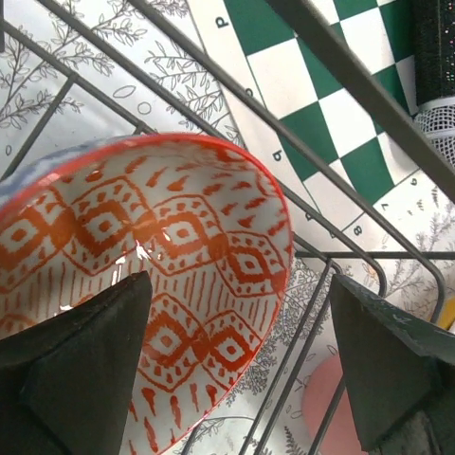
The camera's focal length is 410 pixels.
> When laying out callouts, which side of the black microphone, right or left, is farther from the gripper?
right
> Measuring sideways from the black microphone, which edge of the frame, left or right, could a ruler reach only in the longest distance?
left
